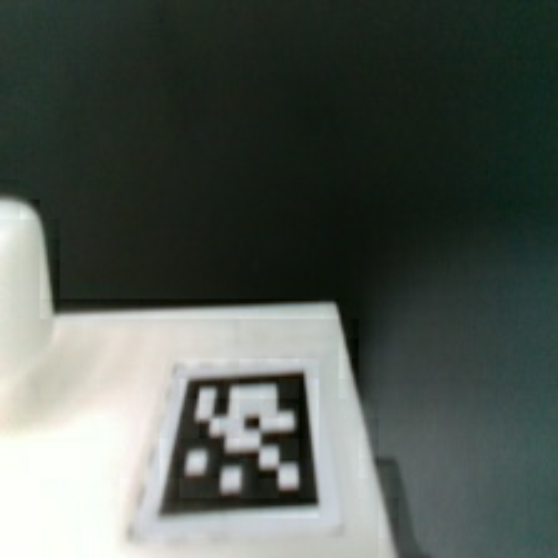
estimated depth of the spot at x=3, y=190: 89 mm
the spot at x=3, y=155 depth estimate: 88 mm
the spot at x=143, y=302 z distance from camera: 94 mm
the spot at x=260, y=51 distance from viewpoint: 84 mm
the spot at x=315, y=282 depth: 92 mm
